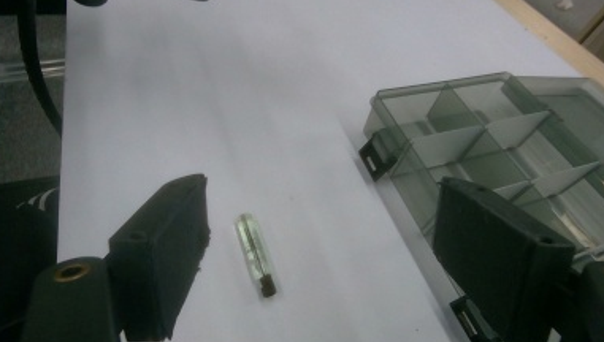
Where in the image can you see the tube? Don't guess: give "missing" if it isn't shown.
(x=252, y=250)
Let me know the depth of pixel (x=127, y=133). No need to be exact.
About 244 millimeters from the camera.
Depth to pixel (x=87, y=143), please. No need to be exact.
Approximately 234 millimeters.
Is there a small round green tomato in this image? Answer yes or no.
No
